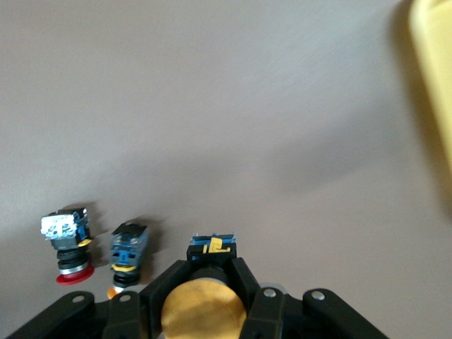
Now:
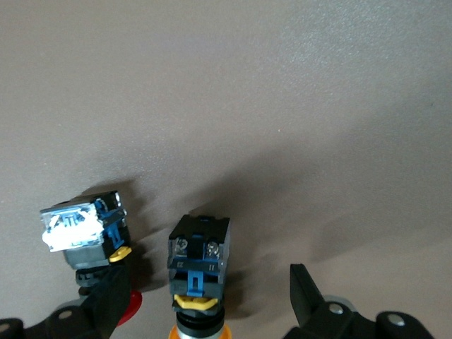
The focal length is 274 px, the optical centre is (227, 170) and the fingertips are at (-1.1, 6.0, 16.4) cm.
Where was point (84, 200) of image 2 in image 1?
[66, 212]
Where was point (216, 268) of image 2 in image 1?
[135, 250]
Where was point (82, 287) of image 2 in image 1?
[60, 260]
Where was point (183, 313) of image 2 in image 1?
[116, 275]
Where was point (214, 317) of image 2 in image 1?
[133, 277]
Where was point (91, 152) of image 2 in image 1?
[71, 185]
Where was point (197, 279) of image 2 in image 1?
[124, 256]
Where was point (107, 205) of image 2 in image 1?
[79, 215]
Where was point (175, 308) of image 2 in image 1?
[112, 271]
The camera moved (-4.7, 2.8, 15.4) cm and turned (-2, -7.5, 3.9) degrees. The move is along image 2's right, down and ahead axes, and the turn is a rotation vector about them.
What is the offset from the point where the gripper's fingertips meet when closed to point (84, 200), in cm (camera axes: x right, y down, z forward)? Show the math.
Same point in image 1: (66, 212)
Lens distortion: small
With the camera's turn undone = (66, 212) rotated by (2, 7.5, -3.9) degrees = (114, 209)
Shift in x = 114 - 84 = 30 px
Pixels from centre = 114 - 227 = -113 px
Depth = (focal length * move right - pixels from centre * move ahead) / shift = (274 * (-4.7) - (-113) * 15.4) / 30 = (-1287.8 - (-1740.2)) / 30 = 452.4 / 30 = 15.1 cm
Right of the camera = (x - centre x) * depth / focal length = (84 - 227) * 15.1 / 274 = -7.9 cm
Down from the camera = (y - centre y) * depth / focal length = (200 - 170) * 15.1 / 274 = 1.7 cm
Offset = (right, down, depth) - fingertips = (-7.9, 1.7, 15.1) - (-1.1, 6.0, 16.4) = (-6.8, -4.3, -1.3) cm
Between the fingers? no
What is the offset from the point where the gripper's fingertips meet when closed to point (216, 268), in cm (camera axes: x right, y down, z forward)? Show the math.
Same point in image 1: (135, 250)
Lens distortion: small
With the camera's turn undone = (135, 250) rotated by (2, 7.5, -3.9) degrees = (179, 242)
Shift in x = 179 - 216 = -37 px
Pixels from centre = 179 - 227 = -48 px
Depth = (focal length * move right - pixels from centre * move ahead) / shift = (274 * (-4.7) - (-48) * 15.4) / (-37) = (-1287.8 - (-739.2)) / (-37) = -548.6 / (-37) = 14.8 cm
Right of the camera = (x - centre x) * depth / focal length = (216 - 227) * 14.8 / 274 = -0.6 cm
Down from the camera = (y - centre y) * depth / focal length = (268 - 170) * 14.8 / 274 = 5.3 cm
Offset = (right, down, depth) - fingertips = (-0.6, 5.3, 14.8) - (-1.1, 6.0, 16.4) = (0.5, -0.7, -1.6) cm
Between the fingers? yes
